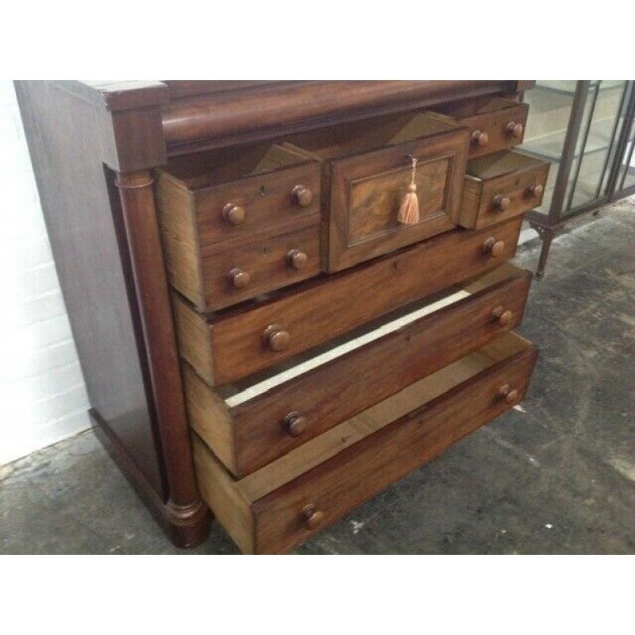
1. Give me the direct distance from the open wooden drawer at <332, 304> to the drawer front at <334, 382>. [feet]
Approx. 0.6 feet.
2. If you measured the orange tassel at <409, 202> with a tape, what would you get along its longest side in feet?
Approx. 0.5 feet.
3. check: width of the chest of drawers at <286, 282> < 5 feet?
Yes.
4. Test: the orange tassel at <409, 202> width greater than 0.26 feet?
No.
